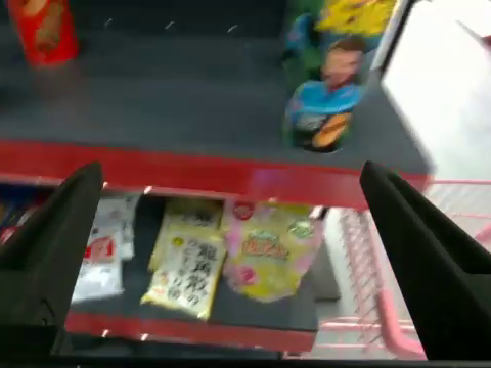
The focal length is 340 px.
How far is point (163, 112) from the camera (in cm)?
36.8
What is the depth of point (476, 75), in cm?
214.2
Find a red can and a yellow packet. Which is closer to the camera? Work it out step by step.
Red can: pixel (40, 15), depth ≈ 40.5 cm
Yellow packet: pixel (186, 275), depth ≈ 69.4 cm
Comparison: 40.5 < 69.4
Closer: red can
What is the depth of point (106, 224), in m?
0.732
